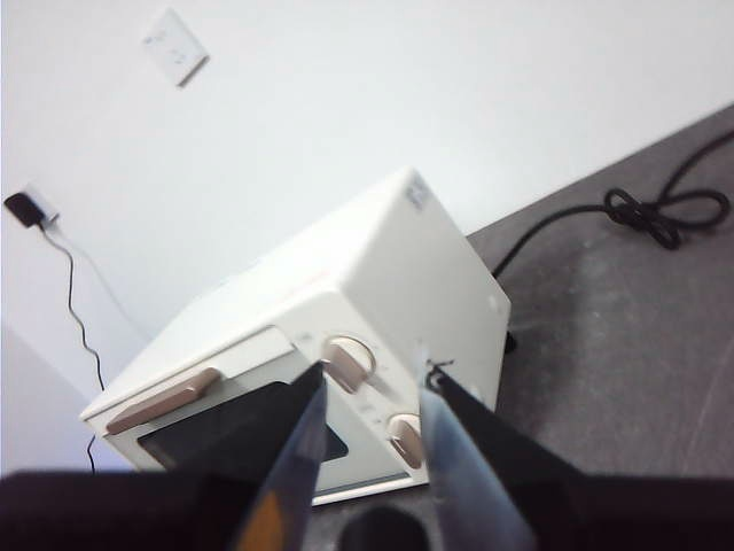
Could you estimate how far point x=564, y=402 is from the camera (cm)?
41.6 centimeters.
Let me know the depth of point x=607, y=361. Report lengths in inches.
16.7 inches.
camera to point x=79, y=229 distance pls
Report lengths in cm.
108.1 centimeters.
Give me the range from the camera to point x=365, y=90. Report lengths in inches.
29.5 inches.
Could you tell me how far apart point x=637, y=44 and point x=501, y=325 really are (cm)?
40.4 centimeters.
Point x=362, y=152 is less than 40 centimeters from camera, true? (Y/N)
N.
